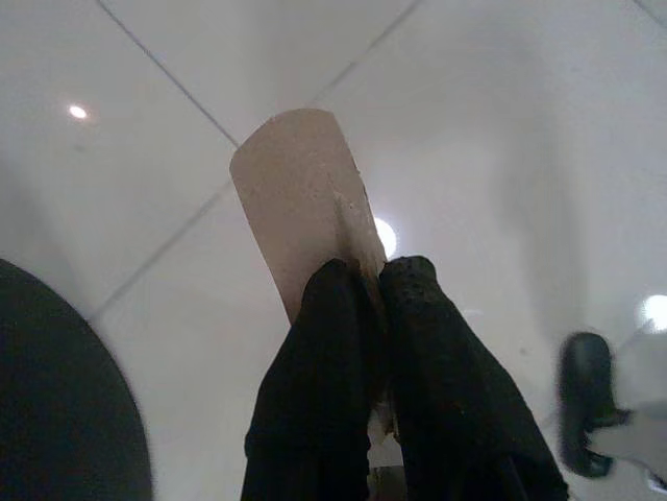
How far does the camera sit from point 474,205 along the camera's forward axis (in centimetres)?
54.3

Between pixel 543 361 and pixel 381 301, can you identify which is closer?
pixel 381 301

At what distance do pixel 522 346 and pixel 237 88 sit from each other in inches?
20.10

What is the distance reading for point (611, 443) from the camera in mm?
502

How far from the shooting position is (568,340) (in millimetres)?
541

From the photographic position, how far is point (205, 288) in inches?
22.57

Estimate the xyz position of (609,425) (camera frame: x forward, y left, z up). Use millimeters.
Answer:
(511, -335, -212)

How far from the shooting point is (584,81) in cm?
53.7

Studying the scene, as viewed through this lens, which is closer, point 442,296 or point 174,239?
point 442,296

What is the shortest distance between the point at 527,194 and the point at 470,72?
0.576ft

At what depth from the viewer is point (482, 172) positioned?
0.542 m

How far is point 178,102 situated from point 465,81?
1.264ft

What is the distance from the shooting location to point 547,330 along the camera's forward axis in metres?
0.542

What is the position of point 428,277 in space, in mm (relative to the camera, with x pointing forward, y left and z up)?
(82, -18, -5)

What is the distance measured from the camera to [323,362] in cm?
6.4

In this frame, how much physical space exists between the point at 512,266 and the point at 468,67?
26.6cm

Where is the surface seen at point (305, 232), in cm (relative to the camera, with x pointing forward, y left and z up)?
(10.4, 0.8, 0.5)

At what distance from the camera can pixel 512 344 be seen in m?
0.546

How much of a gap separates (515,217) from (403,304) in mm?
520

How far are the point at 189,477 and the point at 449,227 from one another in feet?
1.614

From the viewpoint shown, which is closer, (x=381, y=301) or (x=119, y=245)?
(x=381, y=301)
